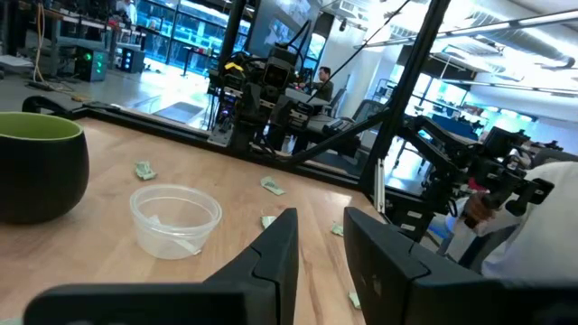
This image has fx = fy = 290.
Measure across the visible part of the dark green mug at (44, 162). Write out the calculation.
Physical span ≈ 12.5 cm
Endpoints: (44, 115), (44, 220)
Span in pixels = 220 - 115 = 105 px
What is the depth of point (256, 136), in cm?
77.6
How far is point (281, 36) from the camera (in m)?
1.40
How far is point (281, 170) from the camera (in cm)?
79.3
